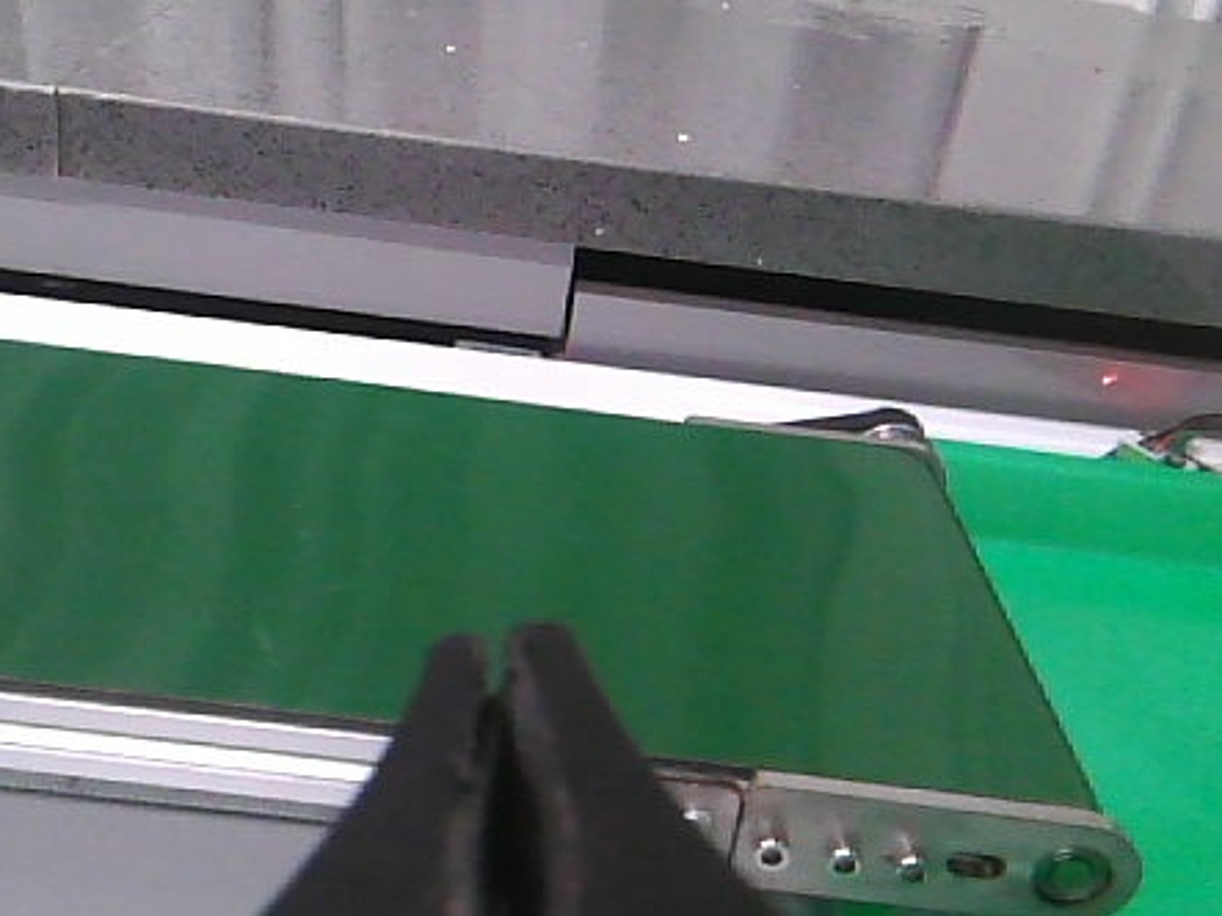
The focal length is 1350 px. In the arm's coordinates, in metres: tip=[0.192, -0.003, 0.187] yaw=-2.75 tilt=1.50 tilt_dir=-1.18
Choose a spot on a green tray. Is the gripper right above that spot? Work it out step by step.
Green tray: at (1217, 671)
Where the gripper would land: below the picture
Gap right in the picture ≈ 0.249 m
Gap up in the picture ≈ 0.279 m
Picture right, in the arm's axes = (cos(yaw), sin(yaw)) = (cos(-2.75), sin(-2.75)) = (-0.924, -0.382)
Picture up, in the arm's axes = (-sin(yaw), cos(yaw)) = (0.382, -0.924)
Move = gap right · picture right + gap up · picture up = 0.249 · (-0.924, -0.382) + 0.279 · (0.382, -0.924) = (-0.123, -0.353) m
Goal = tip + move = (0.192, -0.003) + (-0.123, -0.353) = (0.069, -0.356) m
Distance to move = √((-0.123)² + (-0.353)²) = 0.374 m
Lined up (within 0.02 m)? 0.374 ≥ 0.02, so no
